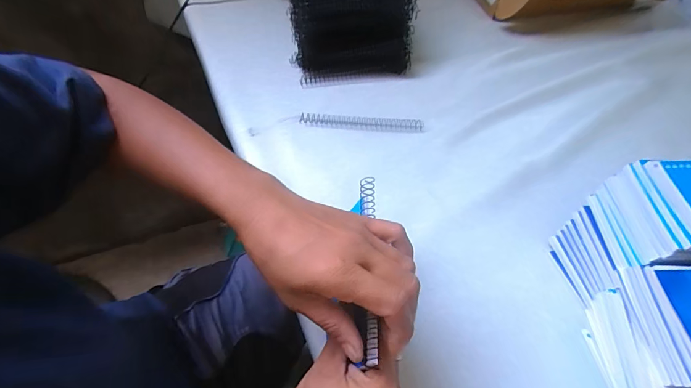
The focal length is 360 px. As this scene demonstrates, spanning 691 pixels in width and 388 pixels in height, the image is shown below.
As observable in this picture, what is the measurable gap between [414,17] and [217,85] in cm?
28.5

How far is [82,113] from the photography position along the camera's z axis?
0.25 m

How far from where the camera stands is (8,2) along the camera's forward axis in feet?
2.21

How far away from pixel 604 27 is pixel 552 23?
0.10 m

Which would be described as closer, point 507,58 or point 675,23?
point 507,58

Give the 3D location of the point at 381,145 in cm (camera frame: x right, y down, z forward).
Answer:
(4.4, -5.9, 43.0)

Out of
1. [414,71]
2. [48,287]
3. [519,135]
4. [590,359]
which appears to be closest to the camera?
[48,287]

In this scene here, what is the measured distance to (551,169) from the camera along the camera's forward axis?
0.43m

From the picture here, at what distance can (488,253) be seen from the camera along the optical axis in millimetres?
364

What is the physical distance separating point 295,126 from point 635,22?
24.99 inches

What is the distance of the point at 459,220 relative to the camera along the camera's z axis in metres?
0.38

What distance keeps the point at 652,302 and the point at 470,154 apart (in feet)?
0.76

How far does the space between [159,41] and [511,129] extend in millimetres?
777

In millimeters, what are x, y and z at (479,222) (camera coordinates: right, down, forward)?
(145, 30, 384)

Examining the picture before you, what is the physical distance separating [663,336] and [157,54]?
97.9cm

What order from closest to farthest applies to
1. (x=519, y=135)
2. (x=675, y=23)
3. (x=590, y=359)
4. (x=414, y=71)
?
(x=590, y=359) < (x=519, y=135) < (x=414, y=71) < (x=675, y=23)

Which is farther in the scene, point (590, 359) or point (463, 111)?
point (463, 111)

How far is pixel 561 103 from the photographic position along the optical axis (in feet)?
1.64

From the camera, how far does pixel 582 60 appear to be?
54.9cm

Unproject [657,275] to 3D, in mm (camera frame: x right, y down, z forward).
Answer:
(221, 58, 252)

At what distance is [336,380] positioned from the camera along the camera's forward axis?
0.24 meters

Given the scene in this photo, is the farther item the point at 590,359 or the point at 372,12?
the point at 372,12

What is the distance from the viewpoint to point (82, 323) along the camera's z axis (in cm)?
23.4
